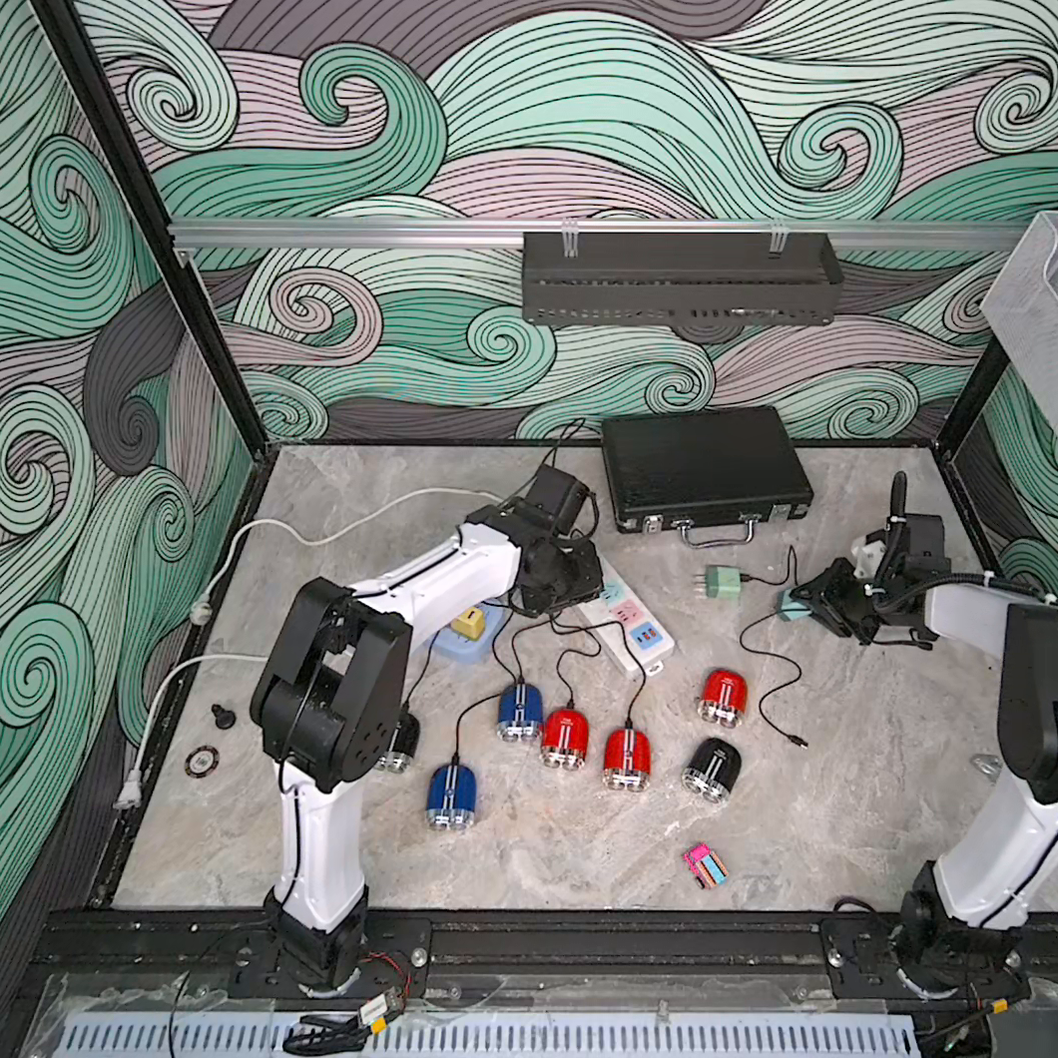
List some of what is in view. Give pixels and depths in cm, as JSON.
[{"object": "green charger adapter", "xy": [717, 581], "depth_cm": 103.1}, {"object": "black shaver", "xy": [715, 767], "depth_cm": 85.3}, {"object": "white power cord", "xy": [199, 612], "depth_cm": 105.1}, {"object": "white slotted cable duct", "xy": [78, 1038], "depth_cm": 70.8}, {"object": "black briefcase", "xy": [708, 495], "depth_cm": 107.1}, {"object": "pink striped small box", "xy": [704, 864], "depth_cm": 78.5}]
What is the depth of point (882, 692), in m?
0.947
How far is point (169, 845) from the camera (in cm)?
82.6
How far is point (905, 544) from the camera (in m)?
0.817
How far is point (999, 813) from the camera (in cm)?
57.8
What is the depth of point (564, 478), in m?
0.777
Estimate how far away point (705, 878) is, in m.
0.779
